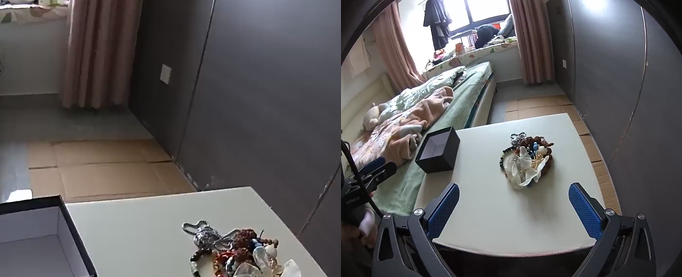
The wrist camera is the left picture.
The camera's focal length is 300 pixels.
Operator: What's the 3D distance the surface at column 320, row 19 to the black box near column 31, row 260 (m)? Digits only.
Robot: 0.895
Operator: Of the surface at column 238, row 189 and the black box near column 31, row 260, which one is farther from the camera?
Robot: surface at column 238, row 189
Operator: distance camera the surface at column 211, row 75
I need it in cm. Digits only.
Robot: 120.6
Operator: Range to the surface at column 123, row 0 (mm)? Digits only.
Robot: 1569
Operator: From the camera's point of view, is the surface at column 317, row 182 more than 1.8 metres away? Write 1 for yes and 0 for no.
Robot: 0
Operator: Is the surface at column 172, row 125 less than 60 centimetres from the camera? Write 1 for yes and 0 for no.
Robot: 0
